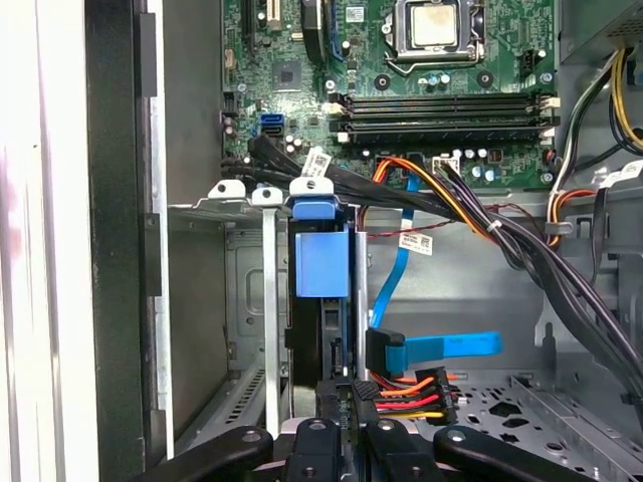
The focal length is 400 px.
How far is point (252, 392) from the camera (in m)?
0.257
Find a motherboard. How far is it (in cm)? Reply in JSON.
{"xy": [436, 80], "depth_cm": 28.9}
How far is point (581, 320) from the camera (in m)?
0.189
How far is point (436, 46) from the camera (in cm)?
28.9
